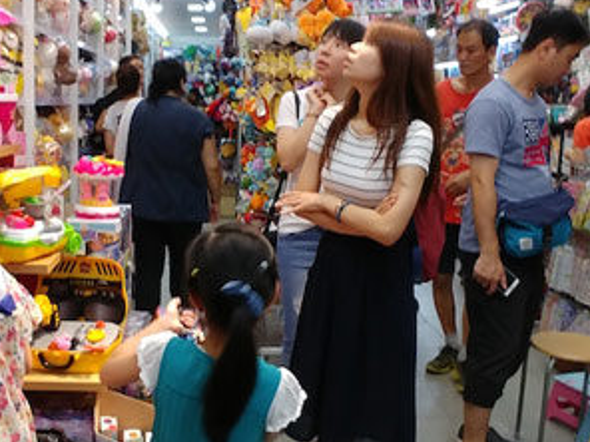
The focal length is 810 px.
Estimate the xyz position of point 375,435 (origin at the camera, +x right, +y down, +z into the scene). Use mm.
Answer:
(254, 699, 2661)

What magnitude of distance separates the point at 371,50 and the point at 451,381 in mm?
2659

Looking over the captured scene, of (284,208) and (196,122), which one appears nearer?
(284,208)

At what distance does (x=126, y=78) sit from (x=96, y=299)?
8.44ft

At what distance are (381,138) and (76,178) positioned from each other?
157 centimetres

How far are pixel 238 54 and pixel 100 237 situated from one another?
31.6 ft

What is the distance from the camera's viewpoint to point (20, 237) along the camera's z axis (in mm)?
2554

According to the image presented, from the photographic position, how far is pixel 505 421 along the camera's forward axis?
13.5 feet

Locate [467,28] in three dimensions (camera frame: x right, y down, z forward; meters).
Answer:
(0.82, -0.93, 4.05)

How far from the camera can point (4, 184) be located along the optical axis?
8.63ft

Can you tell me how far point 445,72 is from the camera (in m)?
6.68

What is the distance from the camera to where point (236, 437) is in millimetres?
1680

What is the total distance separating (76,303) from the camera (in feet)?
10.0

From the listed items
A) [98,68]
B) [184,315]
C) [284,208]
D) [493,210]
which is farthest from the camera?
[98,68]

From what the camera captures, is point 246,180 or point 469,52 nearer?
point 469,52

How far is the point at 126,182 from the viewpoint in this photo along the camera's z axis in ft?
15.3

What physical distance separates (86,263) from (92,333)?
1.41 feet

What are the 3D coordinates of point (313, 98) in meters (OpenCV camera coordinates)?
(0.07, -0.54, 3.58)

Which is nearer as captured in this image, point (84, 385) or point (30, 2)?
point (84, 385)

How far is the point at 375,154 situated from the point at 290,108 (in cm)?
126

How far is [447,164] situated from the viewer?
4450mm

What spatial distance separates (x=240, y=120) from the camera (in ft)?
33.4

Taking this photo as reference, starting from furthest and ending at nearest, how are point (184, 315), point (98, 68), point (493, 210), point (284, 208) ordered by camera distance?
point (98, 68) > point (493, 210) > point (284, 208) > point (184, 315)
